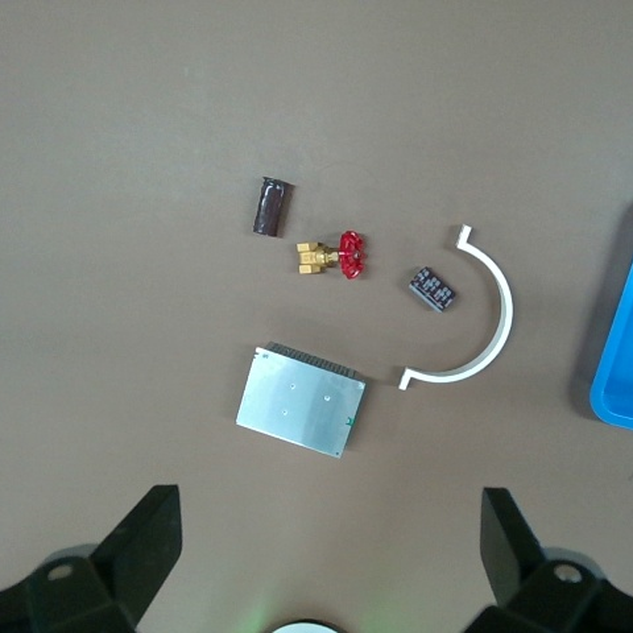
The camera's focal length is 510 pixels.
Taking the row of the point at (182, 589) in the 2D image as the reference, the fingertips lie above it.
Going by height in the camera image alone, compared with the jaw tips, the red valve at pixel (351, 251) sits higher.
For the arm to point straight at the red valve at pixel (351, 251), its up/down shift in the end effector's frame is 0.104 metres up.
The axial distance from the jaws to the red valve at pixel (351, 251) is 0.391 metres.
